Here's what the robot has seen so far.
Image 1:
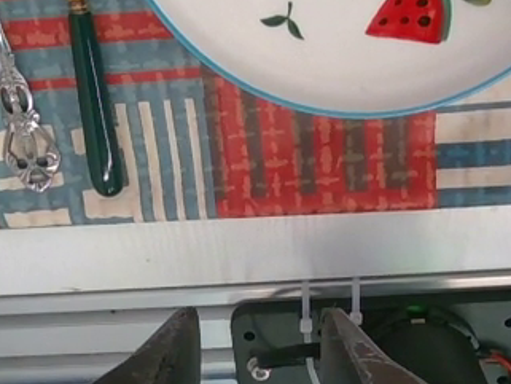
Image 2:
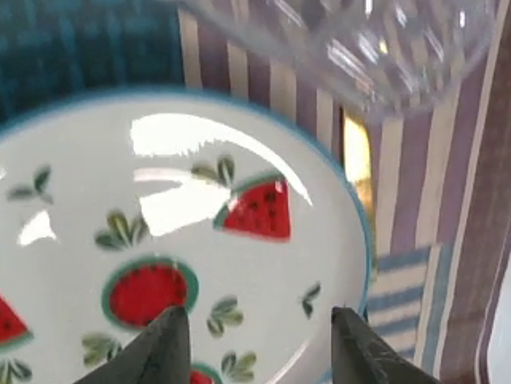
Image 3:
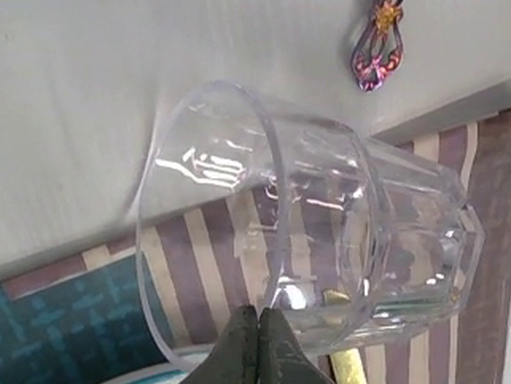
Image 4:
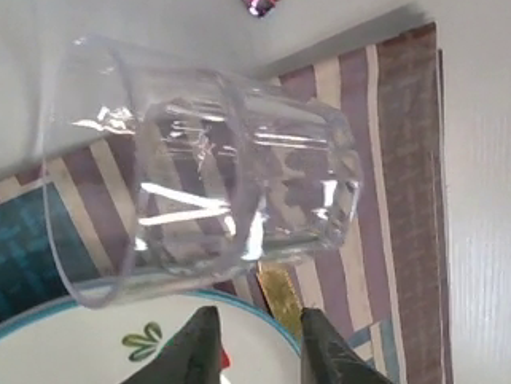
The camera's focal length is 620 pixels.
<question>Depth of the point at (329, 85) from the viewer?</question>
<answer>about 10.4 inches</answer>
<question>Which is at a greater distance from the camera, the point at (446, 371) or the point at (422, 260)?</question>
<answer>the point at (446, 371)</answer>
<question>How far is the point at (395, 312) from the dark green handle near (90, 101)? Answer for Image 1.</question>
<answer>about 7.3 inches</answer>
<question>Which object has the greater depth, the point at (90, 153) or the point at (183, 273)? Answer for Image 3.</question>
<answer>the point at (183, 273)</answer>
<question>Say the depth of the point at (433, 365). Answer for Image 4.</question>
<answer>about 15.1 inches</answer>
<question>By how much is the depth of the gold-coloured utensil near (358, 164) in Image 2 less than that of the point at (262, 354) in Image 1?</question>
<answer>2.6 inches</answer>
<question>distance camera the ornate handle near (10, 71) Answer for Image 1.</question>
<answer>about 11.1 inches</answer>
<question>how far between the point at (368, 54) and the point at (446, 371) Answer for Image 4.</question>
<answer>about 9.0 inches</answer>
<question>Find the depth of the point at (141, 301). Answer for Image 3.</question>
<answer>about 8.9 inches</answer>
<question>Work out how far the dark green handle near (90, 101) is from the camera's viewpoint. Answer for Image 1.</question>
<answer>about 11.1 inches</answer>
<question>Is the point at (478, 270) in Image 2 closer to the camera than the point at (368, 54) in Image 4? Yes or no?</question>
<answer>no</answer>
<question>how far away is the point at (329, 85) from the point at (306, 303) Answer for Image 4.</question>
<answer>about 4.5 inches</answer>
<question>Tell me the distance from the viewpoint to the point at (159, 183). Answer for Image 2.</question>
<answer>about 9.6 inches</answer>
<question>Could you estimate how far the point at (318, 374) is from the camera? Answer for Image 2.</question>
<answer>about 12.2 inches</answer>
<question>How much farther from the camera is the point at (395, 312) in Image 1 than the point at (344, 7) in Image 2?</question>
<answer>3.2 inches</answer>
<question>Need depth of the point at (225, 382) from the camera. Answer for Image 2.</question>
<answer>about 12.1 inches</answer>
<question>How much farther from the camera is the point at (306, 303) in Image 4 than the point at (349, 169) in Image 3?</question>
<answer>3.5 inches</answer>
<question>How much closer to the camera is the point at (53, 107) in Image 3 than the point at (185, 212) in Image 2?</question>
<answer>2.6 inches</answer>
